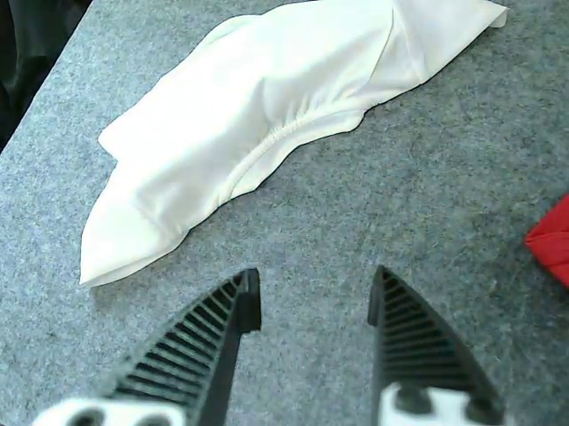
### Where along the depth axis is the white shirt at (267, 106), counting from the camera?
The white shirt at (267, 106) sits about 31.0 centimeters away.

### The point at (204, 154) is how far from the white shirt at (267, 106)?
Just about 6.1 centimeters.

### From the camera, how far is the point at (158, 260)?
It's 33.5 centimeters away.

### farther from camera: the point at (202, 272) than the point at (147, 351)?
Yep.

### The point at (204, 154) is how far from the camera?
Maybe 30.5 centimeters.

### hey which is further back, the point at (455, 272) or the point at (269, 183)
Probably the point at (269, 183).

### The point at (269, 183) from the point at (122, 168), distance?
Roughly 11.5 centimeters.

